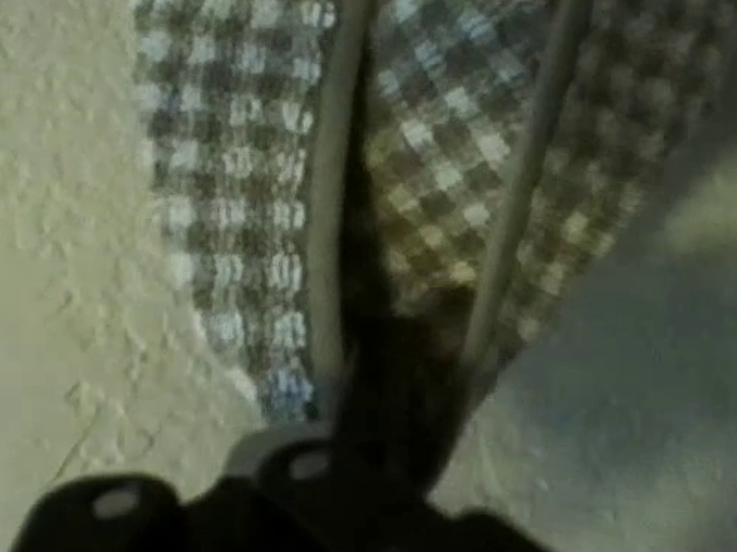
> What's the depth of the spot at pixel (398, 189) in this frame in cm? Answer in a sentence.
It's 15.6 centimeters away.
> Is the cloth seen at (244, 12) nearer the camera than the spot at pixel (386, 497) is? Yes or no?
No
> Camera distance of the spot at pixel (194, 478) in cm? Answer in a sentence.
That's 24.2 centimeters.
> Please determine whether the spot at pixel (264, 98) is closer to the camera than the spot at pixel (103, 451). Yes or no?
Yes
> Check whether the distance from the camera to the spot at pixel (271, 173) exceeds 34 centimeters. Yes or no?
No
